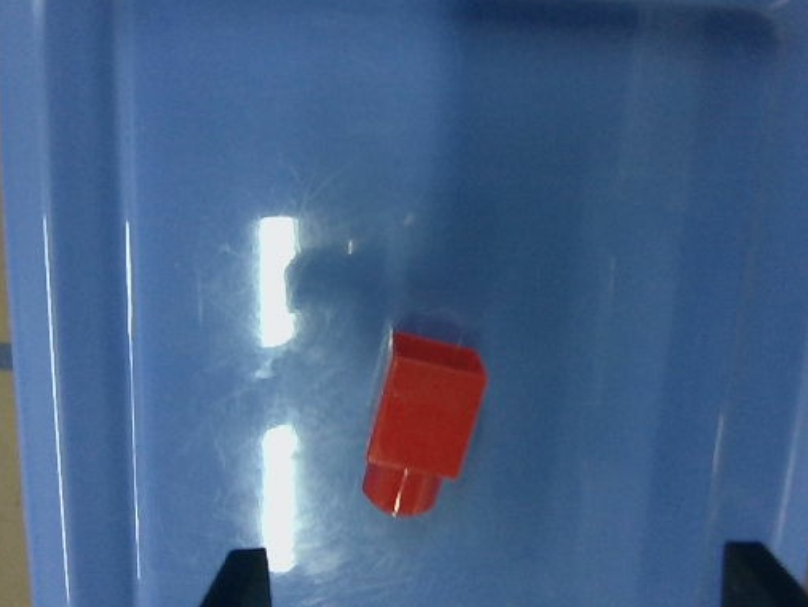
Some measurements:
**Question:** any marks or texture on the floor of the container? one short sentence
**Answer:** Its shiny surface has fine scratches, most visible around the bright light reflections.

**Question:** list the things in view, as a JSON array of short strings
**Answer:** ["blue plastic tray", "red block with a rounded end", "two dark gripper fingertips"]

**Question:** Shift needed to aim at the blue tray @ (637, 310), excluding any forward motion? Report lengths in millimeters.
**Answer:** 58mm to the right, 41mm up

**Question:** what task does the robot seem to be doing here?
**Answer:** It looks like the gripper is positioned over a container to pick up the object inside.

